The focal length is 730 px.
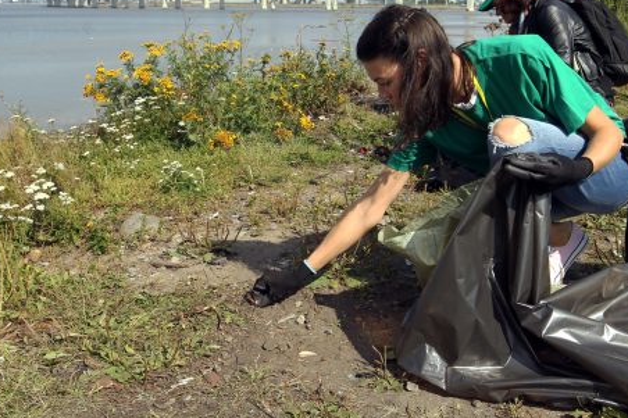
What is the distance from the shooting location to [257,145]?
16.6 ft

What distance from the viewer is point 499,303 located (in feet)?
7.29

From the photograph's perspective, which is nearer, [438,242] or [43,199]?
[438,242]

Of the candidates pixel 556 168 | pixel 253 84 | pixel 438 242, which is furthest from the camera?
pixel 253 84

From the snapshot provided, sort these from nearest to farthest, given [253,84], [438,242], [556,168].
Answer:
1. [556,168]
2. [438,242]
3. [253,84]

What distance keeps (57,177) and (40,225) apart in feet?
2.01

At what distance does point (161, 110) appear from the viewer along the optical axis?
514 cm

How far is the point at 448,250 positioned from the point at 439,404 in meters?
0.47

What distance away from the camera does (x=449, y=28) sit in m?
21.8

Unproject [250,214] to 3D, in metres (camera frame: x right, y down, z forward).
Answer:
(-0.34, 0.03, 3.93)

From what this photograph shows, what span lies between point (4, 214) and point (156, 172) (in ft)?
3.55

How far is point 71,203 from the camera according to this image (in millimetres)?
3714

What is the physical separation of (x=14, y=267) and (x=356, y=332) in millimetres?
1393

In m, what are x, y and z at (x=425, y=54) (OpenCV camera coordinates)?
(0.36, -0.49, 2.28)

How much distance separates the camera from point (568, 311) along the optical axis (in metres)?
2.17

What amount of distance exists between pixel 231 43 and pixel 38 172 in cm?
220

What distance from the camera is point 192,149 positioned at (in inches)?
192

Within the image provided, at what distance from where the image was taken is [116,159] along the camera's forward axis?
4.69m

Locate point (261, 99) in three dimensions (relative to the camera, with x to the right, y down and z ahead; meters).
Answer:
(-0.39, -0.83, 5.43)

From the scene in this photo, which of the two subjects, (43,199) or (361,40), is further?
(43,199)

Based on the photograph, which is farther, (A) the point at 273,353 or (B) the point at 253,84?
(B) the point at 253,84

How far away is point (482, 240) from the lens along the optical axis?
223 cm

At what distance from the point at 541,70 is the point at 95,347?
1786mm
